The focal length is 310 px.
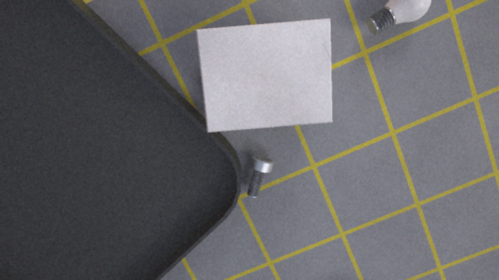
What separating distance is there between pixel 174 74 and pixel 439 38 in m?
0.172

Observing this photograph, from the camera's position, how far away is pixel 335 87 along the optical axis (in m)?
0.207

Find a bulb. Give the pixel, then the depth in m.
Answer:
[397, 14], 0.180 m

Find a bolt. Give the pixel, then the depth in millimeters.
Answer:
(258, 174), 208 millimeters

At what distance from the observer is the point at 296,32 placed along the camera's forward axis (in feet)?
0.485

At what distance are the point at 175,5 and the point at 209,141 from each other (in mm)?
88

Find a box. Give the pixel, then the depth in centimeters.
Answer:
(266,74), 15.2 centimeters

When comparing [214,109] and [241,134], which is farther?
[241,134]

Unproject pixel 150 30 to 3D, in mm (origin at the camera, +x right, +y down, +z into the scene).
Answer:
(-63, -69, 197)

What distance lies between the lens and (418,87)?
207 millimetres

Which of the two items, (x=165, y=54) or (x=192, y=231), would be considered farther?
(x=192, y=231)

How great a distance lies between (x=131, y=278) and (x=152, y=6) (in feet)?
0.635

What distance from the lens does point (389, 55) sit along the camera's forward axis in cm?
20.2

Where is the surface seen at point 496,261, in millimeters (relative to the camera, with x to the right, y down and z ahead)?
(187, 92, 238)

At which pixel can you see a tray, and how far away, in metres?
(98, 153), 0.212 metres

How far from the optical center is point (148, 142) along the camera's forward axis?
21.1 centimetres

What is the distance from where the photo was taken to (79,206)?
0.221 m

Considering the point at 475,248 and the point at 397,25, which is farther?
the point at 475,248

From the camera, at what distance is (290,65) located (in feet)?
0.496

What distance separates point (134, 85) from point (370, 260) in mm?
211

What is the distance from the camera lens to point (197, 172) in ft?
0.709
